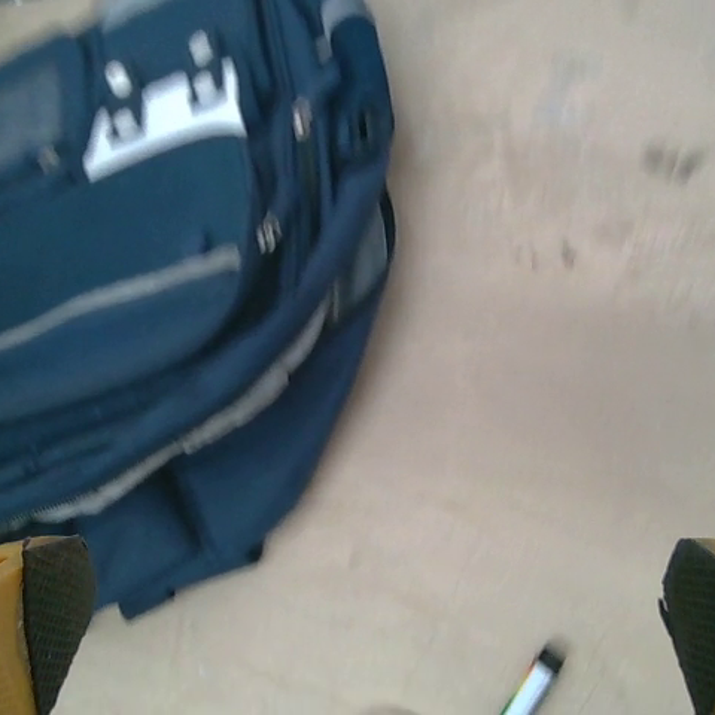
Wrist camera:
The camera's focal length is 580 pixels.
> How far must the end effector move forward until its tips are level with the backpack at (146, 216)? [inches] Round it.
10 inches
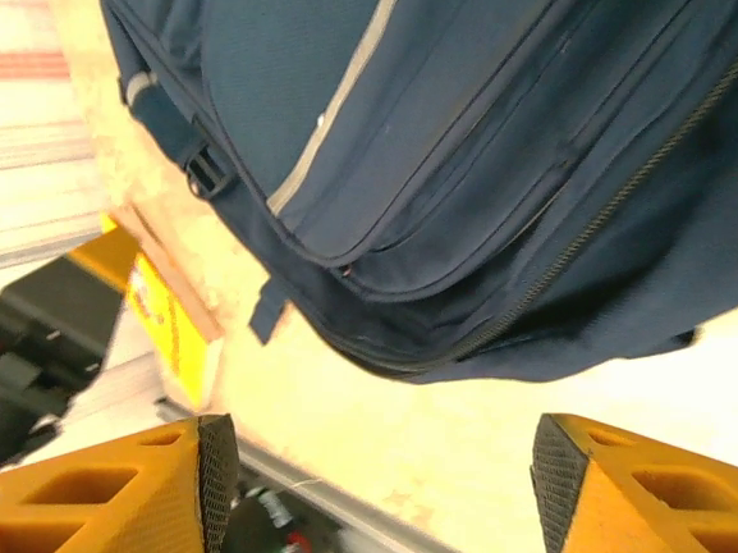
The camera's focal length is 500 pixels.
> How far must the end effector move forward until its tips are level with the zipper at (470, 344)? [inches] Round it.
3 inches
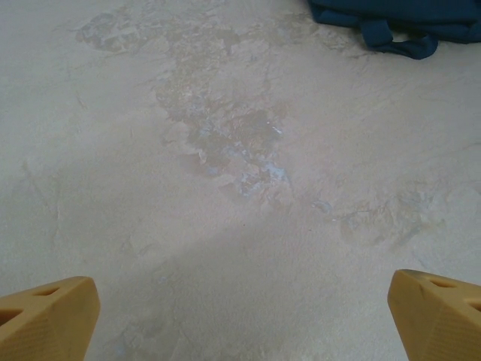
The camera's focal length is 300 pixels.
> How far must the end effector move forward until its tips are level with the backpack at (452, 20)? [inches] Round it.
11 inches
